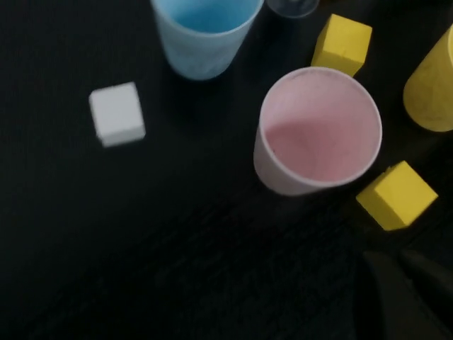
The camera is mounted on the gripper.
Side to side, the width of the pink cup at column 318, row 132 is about 0.084 m.
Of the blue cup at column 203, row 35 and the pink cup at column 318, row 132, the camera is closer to the blue cup.
